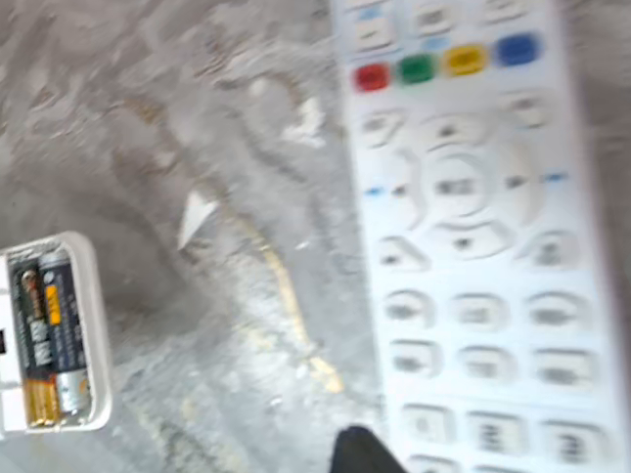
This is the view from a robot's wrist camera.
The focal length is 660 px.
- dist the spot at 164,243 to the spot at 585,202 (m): 0.124
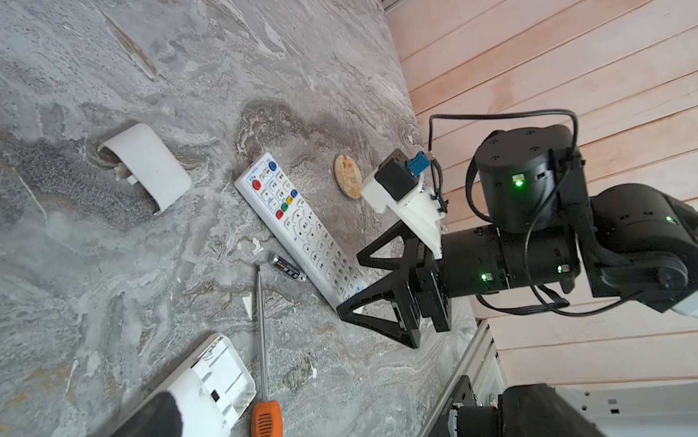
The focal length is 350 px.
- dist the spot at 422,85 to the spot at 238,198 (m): 0.637
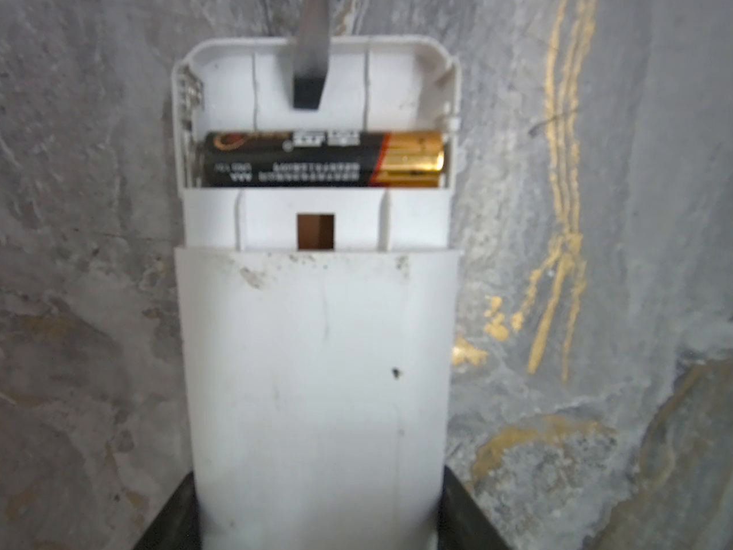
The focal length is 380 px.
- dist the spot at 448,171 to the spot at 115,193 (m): 0.069
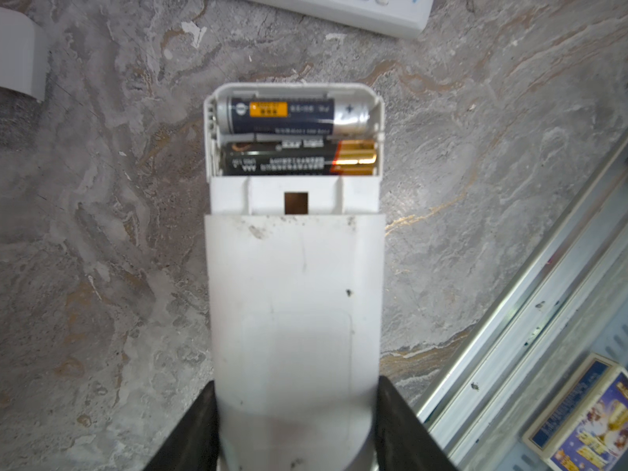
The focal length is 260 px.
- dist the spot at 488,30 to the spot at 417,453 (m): 0.233
